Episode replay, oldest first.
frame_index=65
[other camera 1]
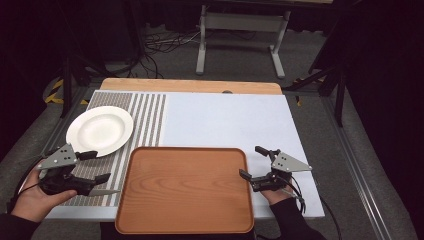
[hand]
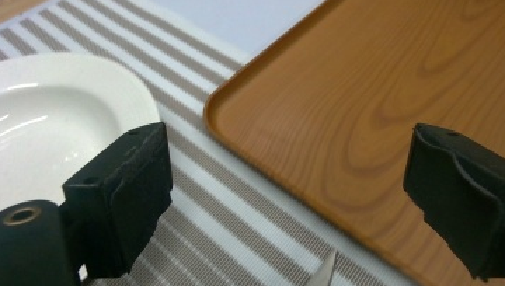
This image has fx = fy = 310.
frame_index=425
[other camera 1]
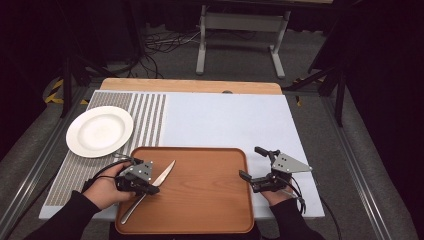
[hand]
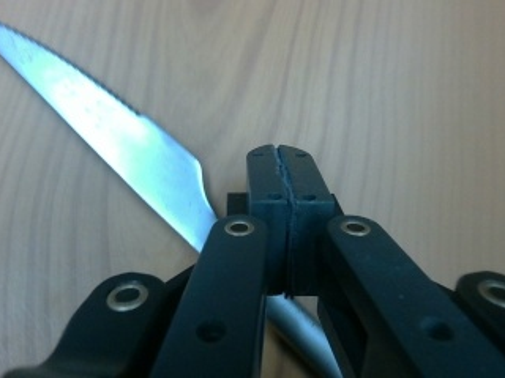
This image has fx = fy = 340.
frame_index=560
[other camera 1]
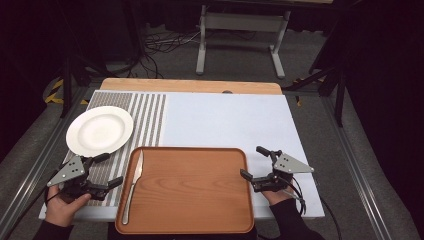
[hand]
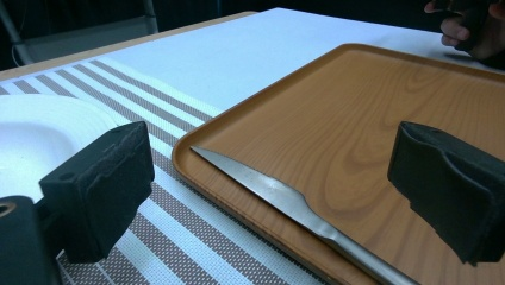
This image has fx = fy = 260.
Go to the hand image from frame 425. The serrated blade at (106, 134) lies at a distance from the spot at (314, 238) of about 82 millimeters.
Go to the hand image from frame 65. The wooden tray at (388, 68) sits 276 millimeters from the camera.
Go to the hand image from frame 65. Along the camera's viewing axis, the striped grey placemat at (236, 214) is 208 millimeters out.
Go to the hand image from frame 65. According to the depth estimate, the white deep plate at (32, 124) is 255 millimeters from the camera.
